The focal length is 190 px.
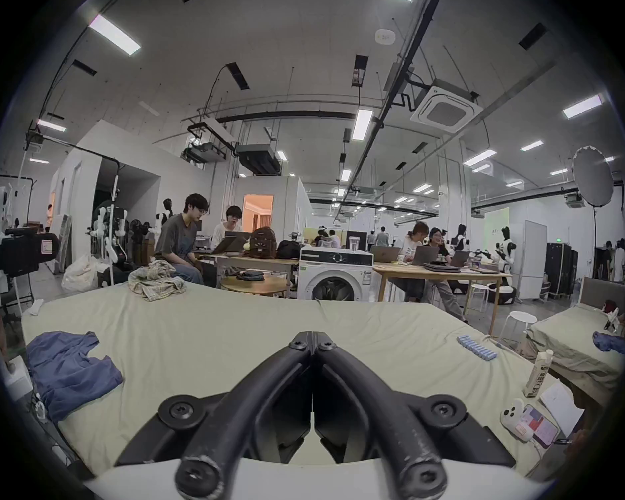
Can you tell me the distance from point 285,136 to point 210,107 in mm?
3174

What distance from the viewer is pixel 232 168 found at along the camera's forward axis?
5.865m

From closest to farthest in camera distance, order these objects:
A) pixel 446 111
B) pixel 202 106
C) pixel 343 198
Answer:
pixel 446 111 → pixel 202 106 → pixel 343 198

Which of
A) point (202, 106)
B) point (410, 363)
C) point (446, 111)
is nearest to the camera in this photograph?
point (410, 363)

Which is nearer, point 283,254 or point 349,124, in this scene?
point 283,254

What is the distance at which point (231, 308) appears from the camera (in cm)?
81.8

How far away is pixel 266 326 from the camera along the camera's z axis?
0.691 metres

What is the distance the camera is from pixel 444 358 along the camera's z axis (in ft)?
1.493

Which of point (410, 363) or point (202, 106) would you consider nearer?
point (410, 363)

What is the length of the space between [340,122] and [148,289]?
706.5 centimetres

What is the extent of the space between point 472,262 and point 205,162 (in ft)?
24.560

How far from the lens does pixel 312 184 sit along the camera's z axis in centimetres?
829.6

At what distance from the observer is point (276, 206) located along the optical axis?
251.04 inches

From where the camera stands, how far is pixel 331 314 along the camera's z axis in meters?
0.869

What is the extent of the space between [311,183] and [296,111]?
4846 mm

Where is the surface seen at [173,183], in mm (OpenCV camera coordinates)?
(-3915, -1874, 4182)

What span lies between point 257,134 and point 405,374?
25.925 ft

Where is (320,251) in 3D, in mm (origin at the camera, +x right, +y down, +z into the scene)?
(60, 13, 1470)

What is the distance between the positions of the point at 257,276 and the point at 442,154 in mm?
7340

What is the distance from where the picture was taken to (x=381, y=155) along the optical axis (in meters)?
7.613

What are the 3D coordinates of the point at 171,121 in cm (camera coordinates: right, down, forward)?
(-499.7, -457.6, 441.8)

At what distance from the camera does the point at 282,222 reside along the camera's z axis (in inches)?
252.39

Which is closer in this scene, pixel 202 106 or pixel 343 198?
pixel 202 106
